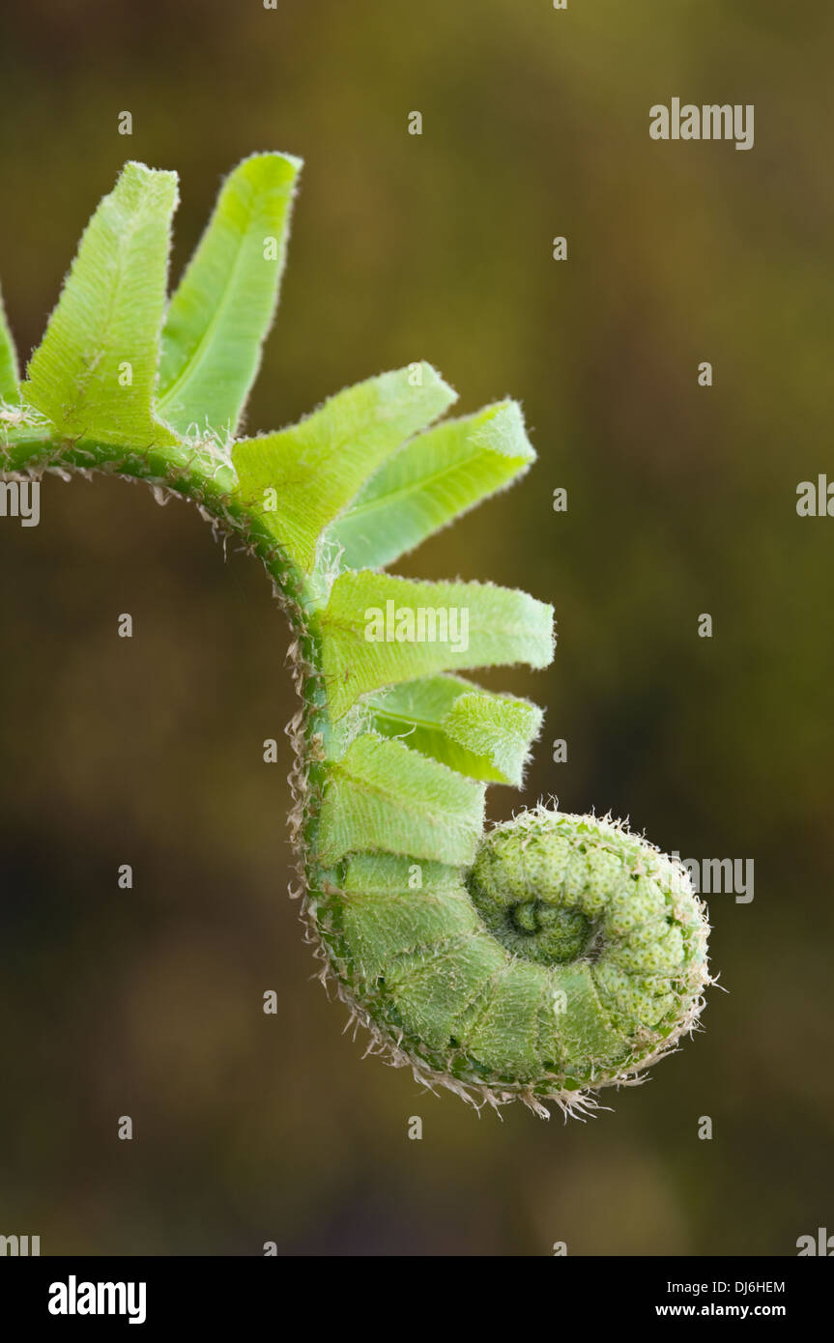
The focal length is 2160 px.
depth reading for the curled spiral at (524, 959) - 134 mm
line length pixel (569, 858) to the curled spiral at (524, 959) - 7 mm
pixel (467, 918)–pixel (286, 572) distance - 24 mm
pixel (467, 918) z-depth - 134 mm
